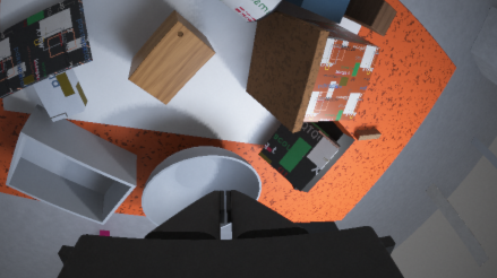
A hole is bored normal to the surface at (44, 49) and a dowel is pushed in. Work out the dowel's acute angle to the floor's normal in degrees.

29

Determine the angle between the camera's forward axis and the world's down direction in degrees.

43

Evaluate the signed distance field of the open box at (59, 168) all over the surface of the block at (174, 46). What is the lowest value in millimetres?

117

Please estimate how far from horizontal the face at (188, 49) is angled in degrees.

0

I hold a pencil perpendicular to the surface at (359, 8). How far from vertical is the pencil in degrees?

90

